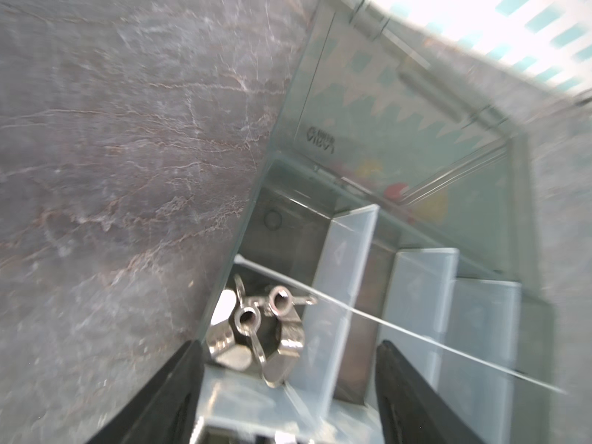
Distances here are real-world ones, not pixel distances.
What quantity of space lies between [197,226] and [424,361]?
0.176m

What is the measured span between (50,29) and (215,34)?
10.7 centimetres

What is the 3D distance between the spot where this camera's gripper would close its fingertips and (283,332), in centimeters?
7.8

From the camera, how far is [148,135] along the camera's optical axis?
16.8cm

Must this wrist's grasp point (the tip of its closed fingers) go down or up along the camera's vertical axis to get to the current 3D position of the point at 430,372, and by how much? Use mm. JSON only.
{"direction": "down", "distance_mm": 41}

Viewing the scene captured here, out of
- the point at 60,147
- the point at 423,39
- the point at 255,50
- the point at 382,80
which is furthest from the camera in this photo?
the point at 423,39

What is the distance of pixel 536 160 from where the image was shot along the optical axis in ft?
1.152

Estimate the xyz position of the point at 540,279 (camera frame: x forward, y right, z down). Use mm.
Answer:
(321, 302, 66)

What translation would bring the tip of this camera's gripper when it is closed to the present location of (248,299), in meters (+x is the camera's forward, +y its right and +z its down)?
(0.067, -0.027, -0.001)

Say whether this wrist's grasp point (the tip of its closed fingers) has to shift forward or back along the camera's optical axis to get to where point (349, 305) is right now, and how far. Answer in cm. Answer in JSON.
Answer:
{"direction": "forward", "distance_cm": 4.8}

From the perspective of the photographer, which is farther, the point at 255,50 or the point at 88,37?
the point at 255,50

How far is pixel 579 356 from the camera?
0.334 m

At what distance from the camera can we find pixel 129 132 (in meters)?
0.164

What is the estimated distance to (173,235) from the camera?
168 mm

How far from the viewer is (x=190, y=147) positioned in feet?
0.584

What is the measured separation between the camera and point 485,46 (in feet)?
1.188

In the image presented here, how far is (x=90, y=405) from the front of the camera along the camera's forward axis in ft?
0.466

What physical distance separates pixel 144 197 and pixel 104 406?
0.391ft

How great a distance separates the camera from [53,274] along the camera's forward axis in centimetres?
14.1

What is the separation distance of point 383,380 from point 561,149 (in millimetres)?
494

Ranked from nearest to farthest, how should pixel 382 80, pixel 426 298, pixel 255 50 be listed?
pixel 426 298 → pixel 255 50 → pixel 382 80

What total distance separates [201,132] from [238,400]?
16.5 centimetres

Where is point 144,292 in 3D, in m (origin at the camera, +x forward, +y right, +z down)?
(0.158, -0.098, 0.042)

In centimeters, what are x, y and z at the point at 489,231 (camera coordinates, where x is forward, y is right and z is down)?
(29.2, 22.0, 0.9)

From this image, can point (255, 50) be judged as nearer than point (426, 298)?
No

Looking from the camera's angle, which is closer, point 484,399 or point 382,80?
point 484,399

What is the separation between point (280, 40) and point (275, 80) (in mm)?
38
